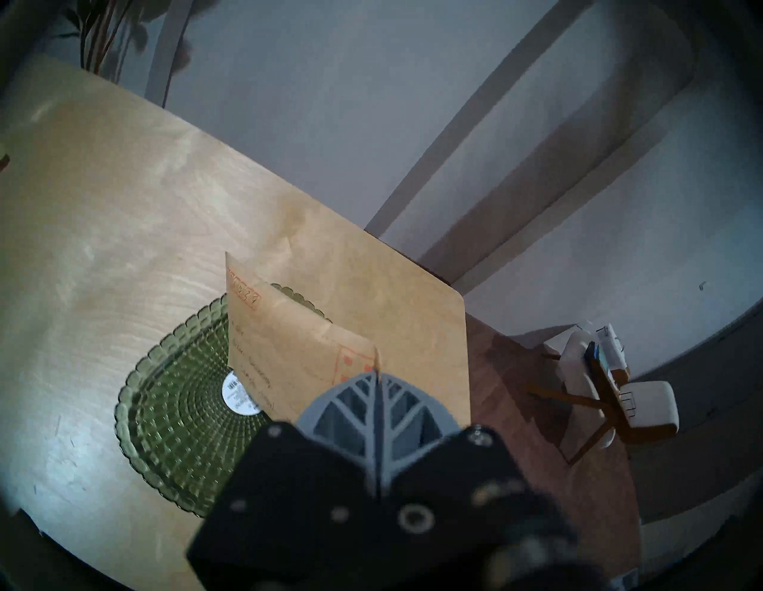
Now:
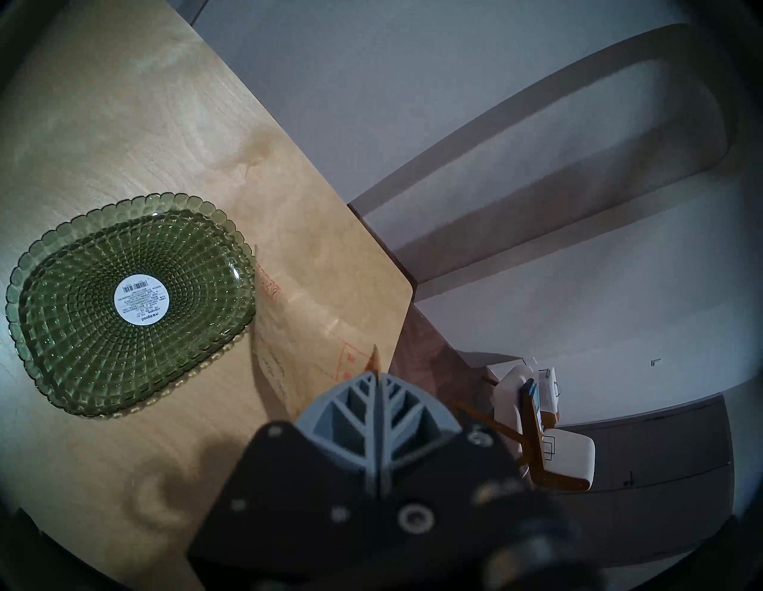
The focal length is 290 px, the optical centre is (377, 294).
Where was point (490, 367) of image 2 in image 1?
[547, 343]
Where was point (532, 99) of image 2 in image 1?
[505, 75]
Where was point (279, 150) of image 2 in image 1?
[308, 213]
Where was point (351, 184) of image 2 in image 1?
[361, 211]
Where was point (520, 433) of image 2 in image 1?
[597, 398]
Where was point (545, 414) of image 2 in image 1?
[616, 372]
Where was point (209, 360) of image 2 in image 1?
hidden
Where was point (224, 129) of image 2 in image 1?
[257, 210]
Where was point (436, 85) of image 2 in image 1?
[412, 94]
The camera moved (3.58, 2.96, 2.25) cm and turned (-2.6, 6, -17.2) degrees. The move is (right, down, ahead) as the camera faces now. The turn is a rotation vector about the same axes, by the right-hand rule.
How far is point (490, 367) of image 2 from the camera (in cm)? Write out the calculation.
Match in image 1: (547, 343)
Lens distortion: too large to triangulate
Estimated depth ~ 223.4 cm
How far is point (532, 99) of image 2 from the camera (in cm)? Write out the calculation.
Match in image 1: (505, 75)
Lens distortion: too large to triangulate
Estimated depth ~ 113.3 cm
